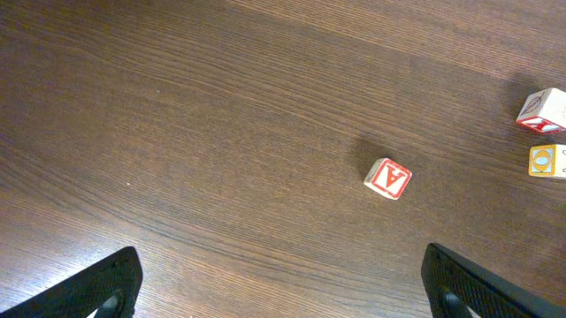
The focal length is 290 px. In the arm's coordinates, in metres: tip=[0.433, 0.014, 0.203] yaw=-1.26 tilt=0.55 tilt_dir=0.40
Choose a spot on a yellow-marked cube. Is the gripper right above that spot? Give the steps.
Yellow-marked cube: pixel (546, 157)
Going straight down, the gripper lands at: (293, 209)
Gap right in the picture ≈ 0.243 m
Gap up in the picture ≈ 0.052 m
Picture right, in the arm's axes = (cos(yaw), sin(yaw)) = (cos(-1.26), sin(-1.26)) = (0.306, -0.952)
Picture up, in the arm's axes = (-sin(yaw), cos(yaw)) = (0.952, 0.306)
Move = gap right * picture right + gap up * picture up = 0.243 * (0.306, -0.952) + 0.052 * (0.952, 0.306) = (0.124, -0.215) m
New position = tip + move = (0.433, 0.014) + (0.124, -0.215) = (0.557, -0.201) m
Length of the move = sqrt(0.124^2 + (-0.215)^2) = 0.248 m
Lined up (within 0.02 m)? 0.248 >= 0.02, so no
